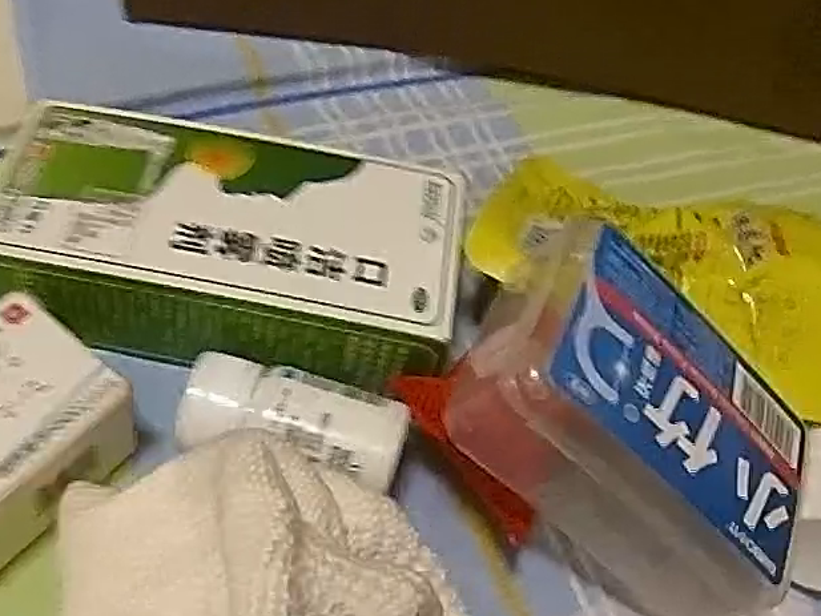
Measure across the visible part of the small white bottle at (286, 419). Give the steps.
Actual size ≈ 4.8 cm
Edge pixels: (182, 397), (402, 444)
Size in the image = √((402 - 182)² + (444 - 397)²) = 225 px
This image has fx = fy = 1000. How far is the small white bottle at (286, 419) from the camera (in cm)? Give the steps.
Depth = focal length · actual size / size in the image = 1000 · 4.8 / 225 = 21.3 cm
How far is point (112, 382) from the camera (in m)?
0.207
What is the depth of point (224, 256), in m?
0.223
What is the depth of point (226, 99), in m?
0.290
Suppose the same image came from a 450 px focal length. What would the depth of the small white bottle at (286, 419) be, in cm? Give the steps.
Depth = focal length · actual size / size in the image = 450 · 4.8 / 225 = 9.6 cm
